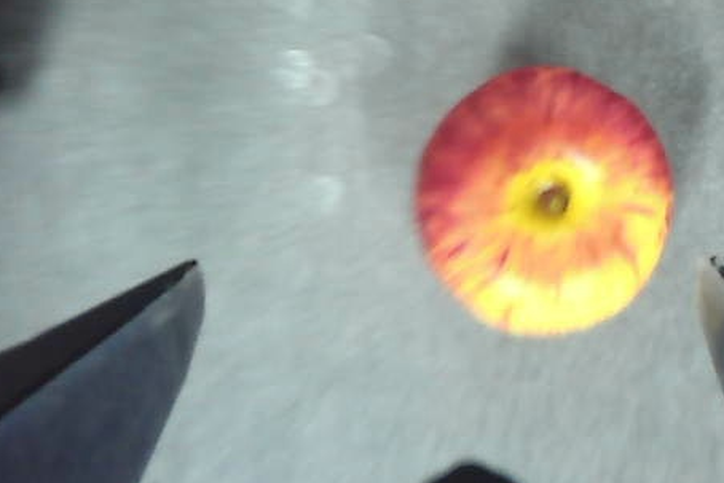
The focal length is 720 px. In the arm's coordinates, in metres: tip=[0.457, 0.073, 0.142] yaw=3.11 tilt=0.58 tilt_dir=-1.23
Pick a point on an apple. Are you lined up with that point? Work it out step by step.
Apple: pixel (546, 200)
Going straight down, the gripper lands at: (505, 274)
Error right in the picture: about 0.010 m
Error up in the picture: about 0.019 m
Picture right, in the arm's axes = (cos(yaw), sin(yaw)) = (cos(3.11), sin(3.11)) = (-1.000, 0.032)
Picture up, in the arm's axes = (-sin(yaw), cos(yaw)) = (-0.032, -1.000)
Move = error right * picture right + error up * picture up = 0.010 * (-1.000, 0.032) + 0.019 * (-0.032, -1.000) = (-0.011, -0.019) m
New position = tip + move = (0.457, 0.073) + (-0.011, -0.019) = (0.446, 0.054) m
Length of the move = sqrt((-0.011)^2 + (-0.019)^2) = 0.022 m
Lined up (within 0.02 m)? 0.022 >= 0.02, so no
